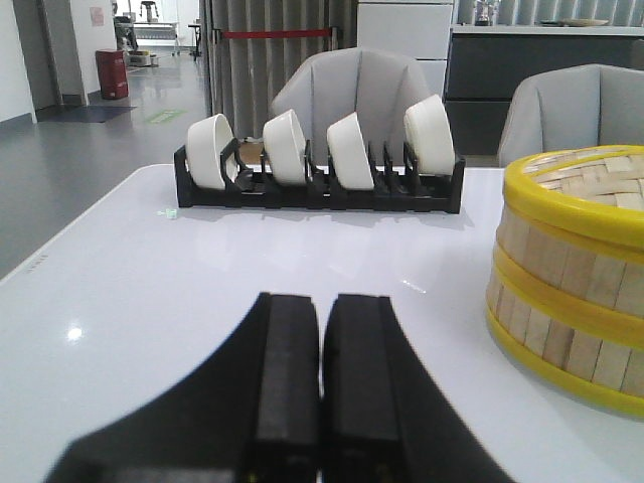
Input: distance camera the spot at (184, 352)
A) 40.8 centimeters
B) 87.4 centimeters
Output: A
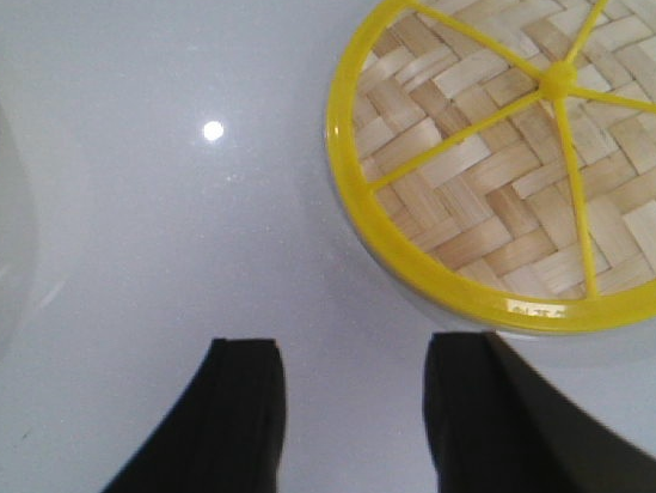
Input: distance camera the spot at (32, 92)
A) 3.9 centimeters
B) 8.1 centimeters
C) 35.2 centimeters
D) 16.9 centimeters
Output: C
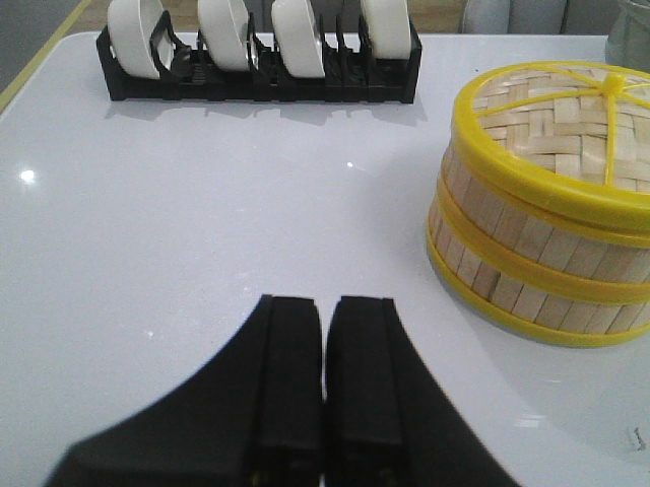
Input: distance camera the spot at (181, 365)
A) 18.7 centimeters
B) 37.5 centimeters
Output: B
